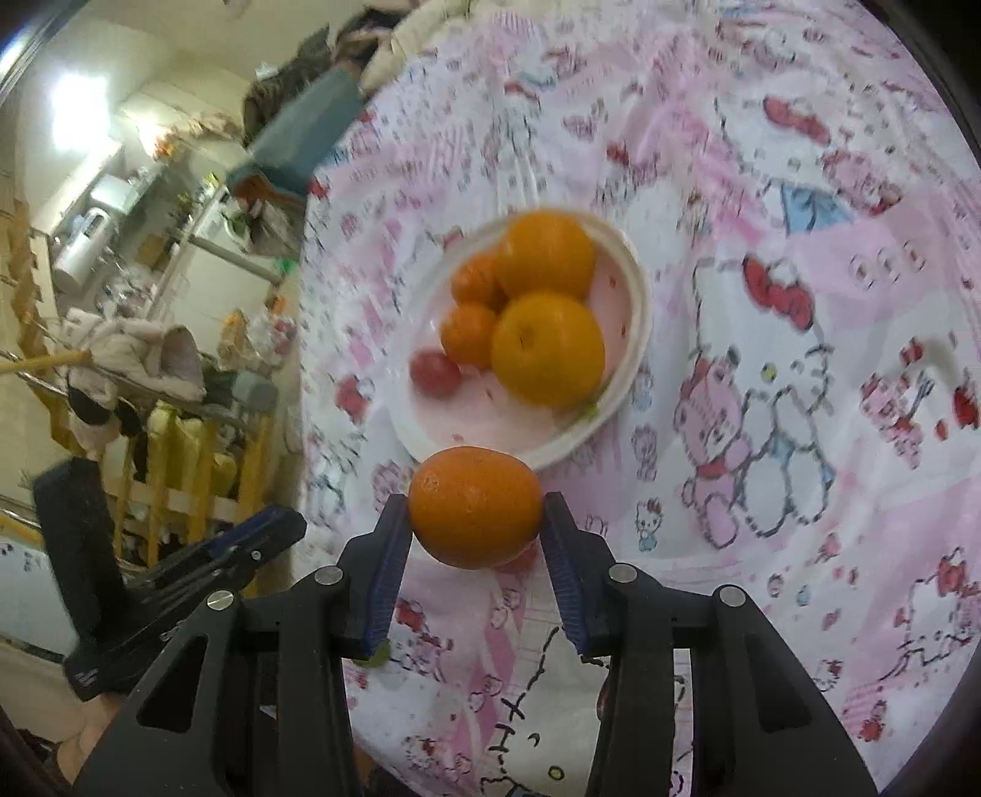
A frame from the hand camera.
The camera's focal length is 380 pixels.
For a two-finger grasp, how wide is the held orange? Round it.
Approx. 4 cm
